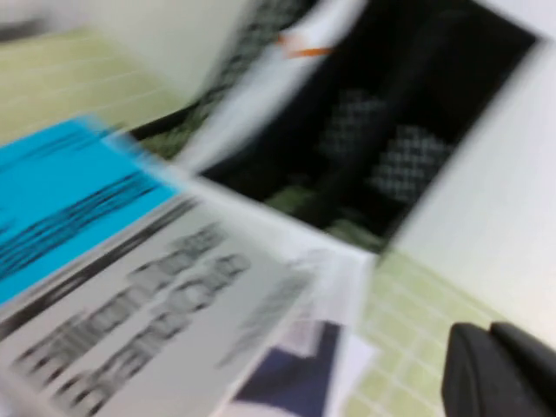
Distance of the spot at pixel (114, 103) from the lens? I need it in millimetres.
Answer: It's about 663 mm away.
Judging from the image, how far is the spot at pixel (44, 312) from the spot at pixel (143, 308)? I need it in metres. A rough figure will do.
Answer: It's about 0.05 m.
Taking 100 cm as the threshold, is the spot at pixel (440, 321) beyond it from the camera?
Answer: No
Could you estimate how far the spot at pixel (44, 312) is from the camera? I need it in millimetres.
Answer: Close to 277 mm.
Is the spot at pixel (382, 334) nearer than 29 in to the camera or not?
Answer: Yes
